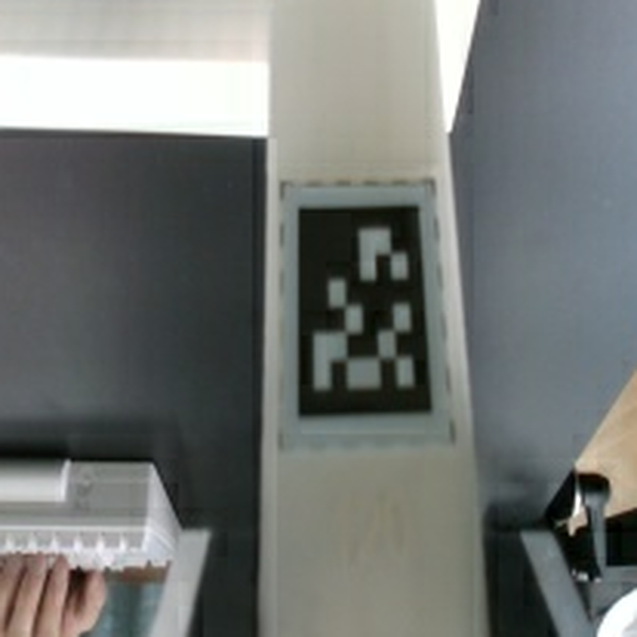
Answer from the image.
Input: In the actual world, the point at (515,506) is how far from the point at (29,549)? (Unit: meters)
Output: 0.460 meters
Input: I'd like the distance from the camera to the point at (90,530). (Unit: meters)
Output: 0.423 meters
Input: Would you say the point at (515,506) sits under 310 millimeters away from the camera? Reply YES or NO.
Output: NO
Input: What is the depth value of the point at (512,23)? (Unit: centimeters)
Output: 19.8 centimeters
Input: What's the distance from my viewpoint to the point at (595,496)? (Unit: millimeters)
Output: 554 millimeters
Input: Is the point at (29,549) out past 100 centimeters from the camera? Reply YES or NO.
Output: NO
